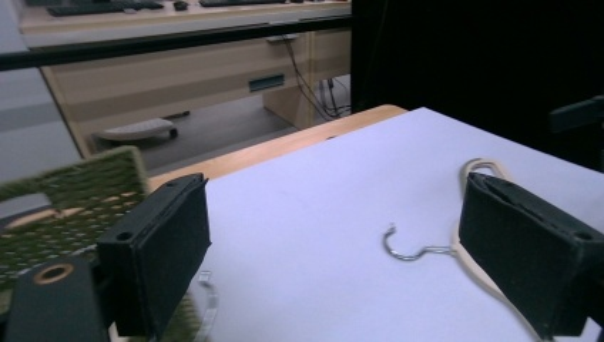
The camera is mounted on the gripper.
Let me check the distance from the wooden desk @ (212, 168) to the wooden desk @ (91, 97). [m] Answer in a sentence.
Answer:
I get 0.998 m.
